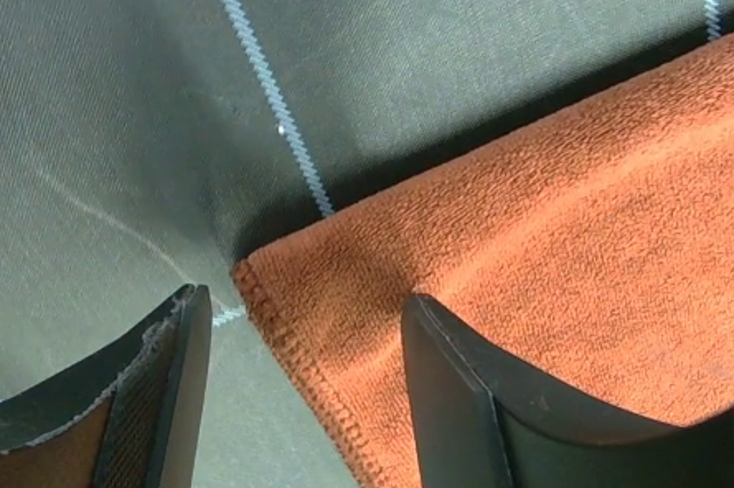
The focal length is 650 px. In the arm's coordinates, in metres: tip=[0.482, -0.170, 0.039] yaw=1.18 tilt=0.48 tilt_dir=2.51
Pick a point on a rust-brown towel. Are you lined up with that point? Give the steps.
Rust-brown towel: at (645, 241)
Where the gripper would land: (301, 281)
Gap right in the image ≈ 0.092 m
Gap up in the image ≈ 0.003 m
Image right, in the arm's axes = (cos(yaw), sin(yaw)) = (cos(1.18), sin(1.18)) = (0.381, 0.925)
Image up, in the arm's axes = (-sin(yaw), cos(yaw)) = (-0.925, 0.381)
Move = gap right × image right + gap up × image up = 0.092 × (0.381, 0.925) + 0.003 × (-0.925, 0.381) = (0.032, 0.086) m
Target = tip + move = (0.482, -0.170) + (0.032, 0.086) = (0.514, -0.084) m
Length of the move = √(0.032² + 0.086²) = 0.092 m
Lined up (within 0.02 m)? 0.092 ≥ 0.02, so no
